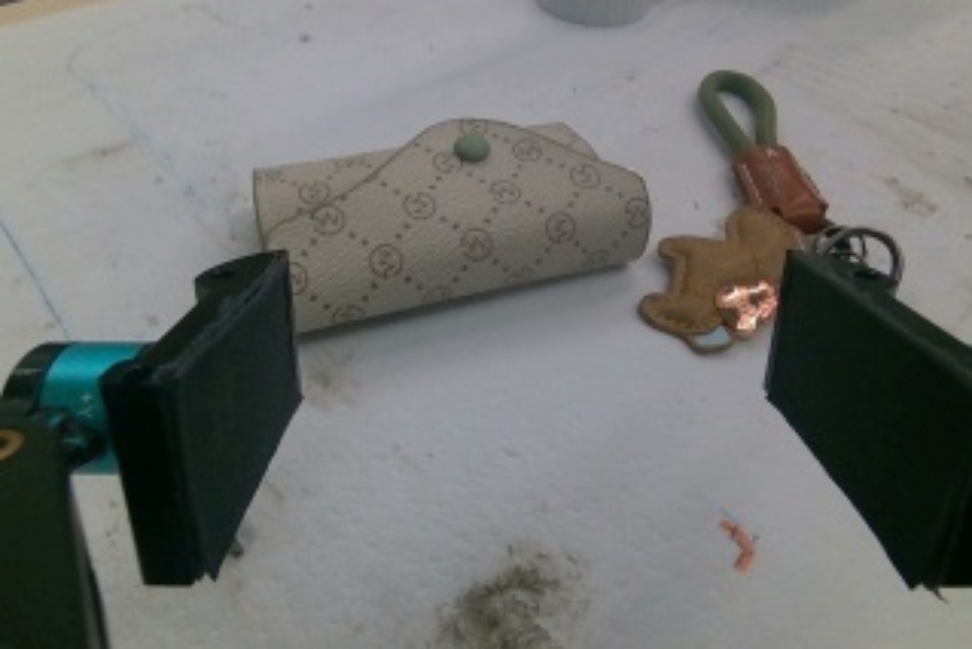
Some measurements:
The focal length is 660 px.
- How far is the beige patterned key pouch from me, looking through this camera (cm)? A rough figure will do. Just the number.
= 18
- width check, the beige patterned key pouch vs 7.4 cm: is it wider
= No
- How long is the beige patterned key pouch please (cm)? A rough figure will do. Just the number.
= 10
